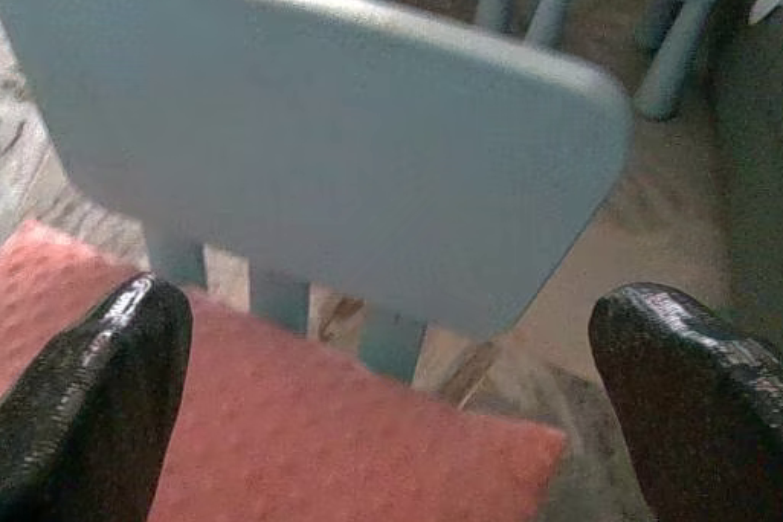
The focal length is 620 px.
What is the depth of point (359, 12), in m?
0.296
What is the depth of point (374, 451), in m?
0.350
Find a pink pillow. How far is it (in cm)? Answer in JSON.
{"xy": [330, 501], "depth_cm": 33.1}
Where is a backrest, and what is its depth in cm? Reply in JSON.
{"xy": [414, 162], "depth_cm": 33.3}
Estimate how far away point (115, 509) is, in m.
0.073
